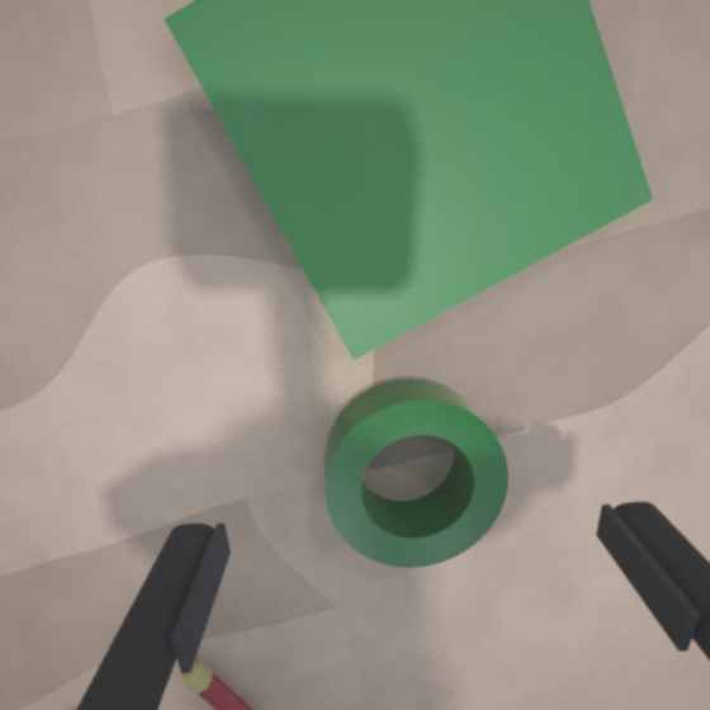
[request] Depth estimate for the tile near (417, 141), please.
[reply] 10.8 cm.
[request] Is the spot at (410, 620) or is the spot at (610, 51) the farther one from the camera?
[reply] The spot at (410, 620).
[request] How far off is the spot at (47, 95) from whoever took this picture?
[reply] 10.6 cm.
[request] Verify: the spot at (684, 42) has smaller depth from the camera than the spot at (577, 520).
[reply] Yes.
[request] What's the camera's distance to the spot at (392, 247)?
[reply] 11.4 cm.
